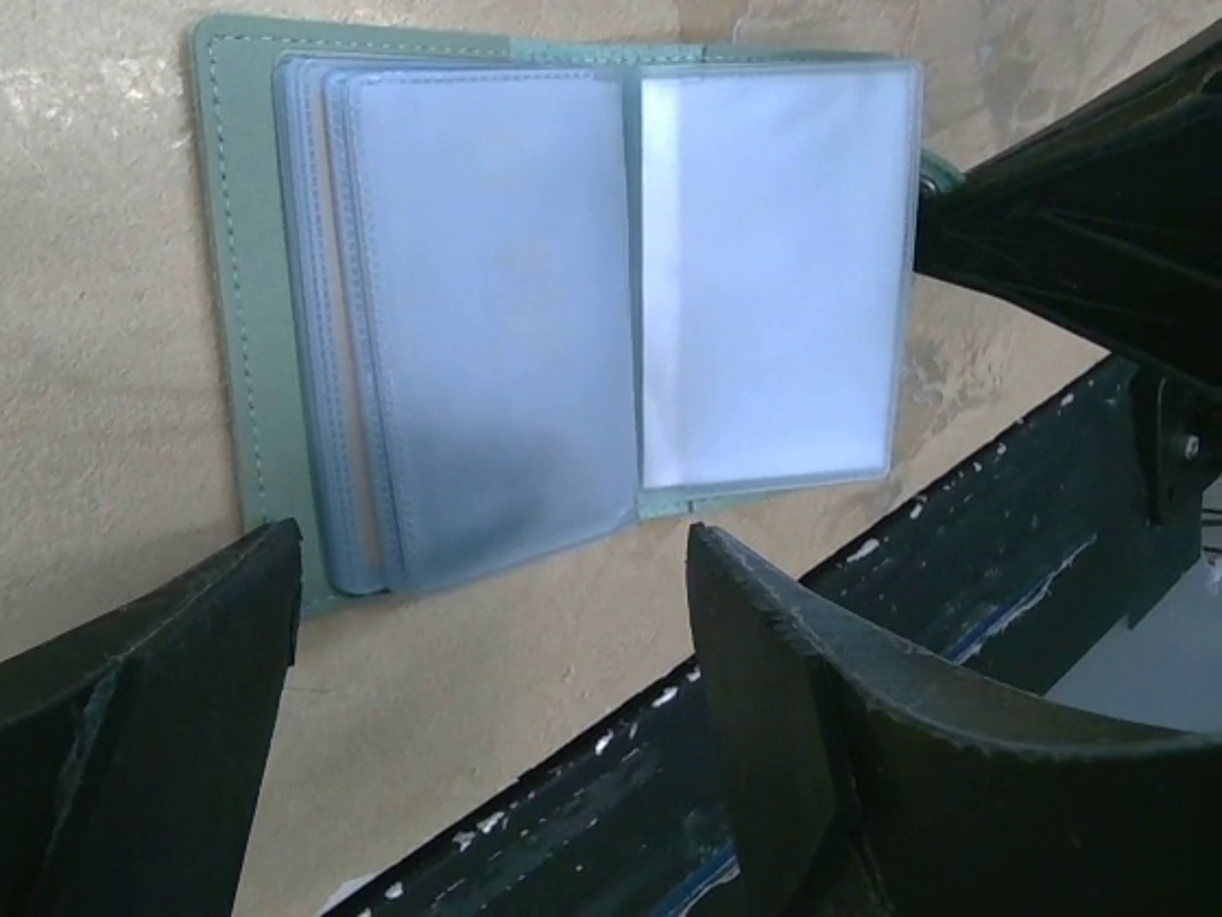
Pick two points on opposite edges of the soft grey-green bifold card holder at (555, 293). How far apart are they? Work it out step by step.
Physical size ≈ 10.4 cm
Edge pixels: (528, 560), (560, 45)
Apparent size = sqrt((560 - 528)^2 + (560 - 45)^2) = 516 px
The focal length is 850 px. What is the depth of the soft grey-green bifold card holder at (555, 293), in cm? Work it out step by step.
Depth = focal length * physical size / apparent size = 850 * 10.4 / 516 = 17.1 cm
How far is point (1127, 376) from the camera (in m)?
0.327
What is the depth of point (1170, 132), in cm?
15.4
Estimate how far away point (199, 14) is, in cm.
13.4
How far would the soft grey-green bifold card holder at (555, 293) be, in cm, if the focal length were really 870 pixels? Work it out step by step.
Depth = focal length * physical size / apparent size = 870 * 10.4 / 516 = 17.5 cm
